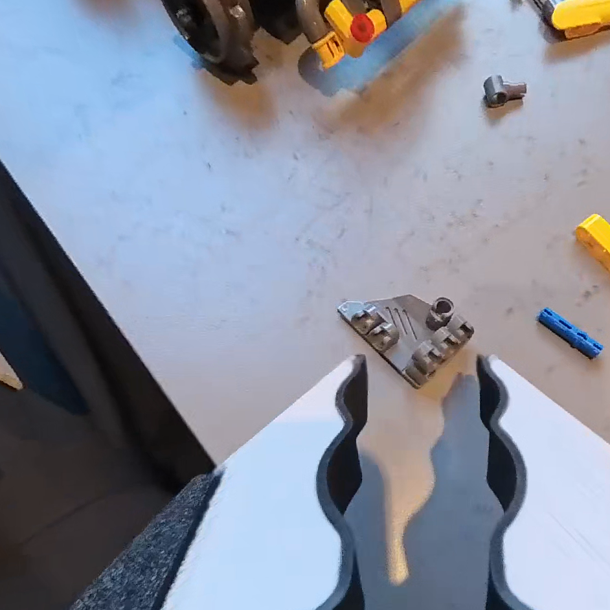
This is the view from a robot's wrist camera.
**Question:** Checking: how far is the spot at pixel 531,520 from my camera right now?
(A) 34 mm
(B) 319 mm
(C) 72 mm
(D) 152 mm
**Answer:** C

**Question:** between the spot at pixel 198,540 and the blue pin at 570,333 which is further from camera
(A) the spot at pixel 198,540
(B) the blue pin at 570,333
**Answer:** B

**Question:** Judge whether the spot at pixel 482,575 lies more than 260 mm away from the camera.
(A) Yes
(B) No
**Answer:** B

